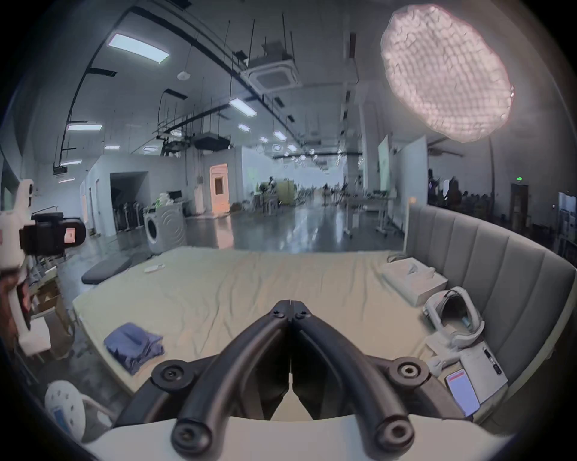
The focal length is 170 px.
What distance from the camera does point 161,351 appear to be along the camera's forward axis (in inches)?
13.86

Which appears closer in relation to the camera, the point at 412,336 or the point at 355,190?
the point at 412,336

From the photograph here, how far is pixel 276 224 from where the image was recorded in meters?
4.58

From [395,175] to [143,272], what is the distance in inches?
184.70

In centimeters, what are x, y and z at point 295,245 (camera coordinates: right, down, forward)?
(11.3, 25.9, 290.2)

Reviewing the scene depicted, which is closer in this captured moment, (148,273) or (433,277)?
(433,277)

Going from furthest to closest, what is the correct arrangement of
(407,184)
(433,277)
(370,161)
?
1. (370,161)
2. (407,184)
3. (433,277)

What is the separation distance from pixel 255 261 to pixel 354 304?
0.67m

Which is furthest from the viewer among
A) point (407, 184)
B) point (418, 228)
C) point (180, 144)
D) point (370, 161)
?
point (180, 144)

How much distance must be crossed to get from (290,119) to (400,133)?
482.2 centimetres

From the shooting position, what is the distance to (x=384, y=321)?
0.48 m

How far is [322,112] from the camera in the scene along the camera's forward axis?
6568 mm

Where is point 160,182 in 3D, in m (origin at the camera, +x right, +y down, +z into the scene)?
(-5.481, -2.080, 5.783)

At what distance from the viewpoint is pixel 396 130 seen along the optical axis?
4.84 m

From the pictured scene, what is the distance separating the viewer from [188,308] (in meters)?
0.59

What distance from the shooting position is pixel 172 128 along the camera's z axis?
4676mm

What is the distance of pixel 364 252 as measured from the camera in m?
1.11

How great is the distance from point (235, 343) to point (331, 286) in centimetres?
74.8

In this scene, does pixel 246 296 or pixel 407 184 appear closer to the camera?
pixel 246 296

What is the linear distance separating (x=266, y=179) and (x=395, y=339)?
24.842 ft

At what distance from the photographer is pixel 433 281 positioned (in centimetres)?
55.0

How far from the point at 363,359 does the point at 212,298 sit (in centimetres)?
76.2

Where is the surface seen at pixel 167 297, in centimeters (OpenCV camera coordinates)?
(-58.1, 32.1, 64.8)
